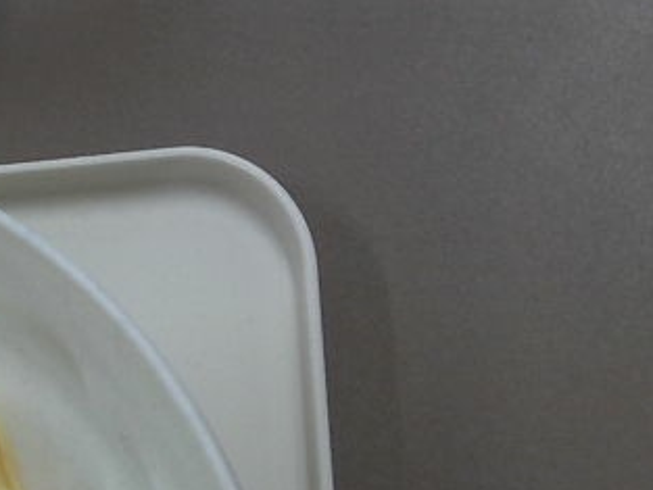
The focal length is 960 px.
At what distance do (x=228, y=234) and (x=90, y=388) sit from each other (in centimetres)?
8.9

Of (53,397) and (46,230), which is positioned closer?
(53,397)

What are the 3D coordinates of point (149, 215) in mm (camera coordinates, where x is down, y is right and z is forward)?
(-8, -48, 260)

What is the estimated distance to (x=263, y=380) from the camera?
0.815 feet

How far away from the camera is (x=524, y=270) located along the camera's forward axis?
250 mm

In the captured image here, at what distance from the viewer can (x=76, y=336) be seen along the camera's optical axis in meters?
0.172

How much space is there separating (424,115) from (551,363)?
0.071 metres

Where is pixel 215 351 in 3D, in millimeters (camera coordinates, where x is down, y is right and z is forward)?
(28, -29, 251)

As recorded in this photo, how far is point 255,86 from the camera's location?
0.267 m

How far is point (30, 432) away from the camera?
178 millimetres

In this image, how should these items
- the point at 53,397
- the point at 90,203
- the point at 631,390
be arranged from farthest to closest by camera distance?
1. the point at 90,203
2. the point at 631,390
3. the point at 53,397

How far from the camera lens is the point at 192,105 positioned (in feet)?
0.877

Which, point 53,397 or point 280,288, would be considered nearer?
point 53,397

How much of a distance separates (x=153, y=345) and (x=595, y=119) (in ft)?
0.420

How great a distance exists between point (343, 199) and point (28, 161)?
0.299 feet

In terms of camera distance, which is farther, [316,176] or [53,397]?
[316,176]

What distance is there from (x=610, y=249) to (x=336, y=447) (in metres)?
0.084

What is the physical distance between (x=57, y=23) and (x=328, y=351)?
12.5 cm

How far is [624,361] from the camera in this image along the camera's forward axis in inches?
9.59

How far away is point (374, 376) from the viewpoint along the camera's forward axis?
0.816ft

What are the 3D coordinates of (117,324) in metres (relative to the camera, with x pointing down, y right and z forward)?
(0.014, -0.037, 0.168)

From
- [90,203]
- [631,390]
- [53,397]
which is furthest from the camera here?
[90,203]

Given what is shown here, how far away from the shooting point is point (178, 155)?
0.831 feet
